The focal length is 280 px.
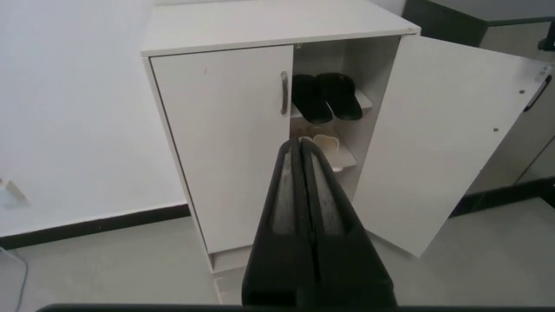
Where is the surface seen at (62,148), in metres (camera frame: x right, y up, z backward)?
(-0.561, 0.029, -0.742)

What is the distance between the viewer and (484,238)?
1006mm

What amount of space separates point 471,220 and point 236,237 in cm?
88.5

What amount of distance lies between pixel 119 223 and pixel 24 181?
29.0cm

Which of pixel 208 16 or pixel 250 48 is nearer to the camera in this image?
pixel 250 48

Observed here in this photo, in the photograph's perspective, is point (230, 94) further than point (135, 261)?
No

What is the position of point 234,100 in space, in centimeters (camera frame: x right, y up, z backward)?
(-7.1, 10.0, -48.4)

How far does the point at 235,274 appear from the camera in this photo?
2.901 ft

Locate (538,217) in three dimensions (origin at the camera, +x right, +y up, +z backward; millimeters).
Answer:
(999, -222, -1071)

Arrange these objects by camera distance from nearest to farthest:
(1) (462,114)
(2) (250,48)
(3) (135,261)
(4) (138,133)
(2) (250,48) → (1) (462,114) → (4) (138,133) → (3) (135,261)

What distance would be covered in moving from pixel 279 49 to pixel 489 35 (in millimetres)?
420

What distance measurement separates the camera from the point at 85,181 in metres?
0.827

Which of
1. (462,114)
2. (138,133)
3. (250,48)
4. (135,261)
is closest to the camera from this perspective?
(250,48)

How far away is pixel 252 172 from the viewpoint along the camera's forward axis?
0.614m

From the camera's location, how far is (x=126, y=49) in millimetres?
624

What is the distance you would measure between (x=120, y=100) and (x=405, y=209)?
75.9cm

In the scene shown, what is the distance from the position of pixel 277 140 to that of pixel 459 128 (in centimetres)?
34.7

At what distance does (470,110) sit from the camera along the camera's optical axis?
0.502m

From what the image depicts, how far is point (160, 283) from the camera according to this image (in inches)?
33.78

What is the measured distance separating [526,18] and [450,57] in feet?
0.761

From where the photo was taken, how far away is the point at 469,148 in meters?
0.539

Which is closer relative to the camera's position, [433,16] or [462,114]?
[462,114]

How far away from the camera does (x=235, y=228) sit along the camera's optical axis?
28.79 inches
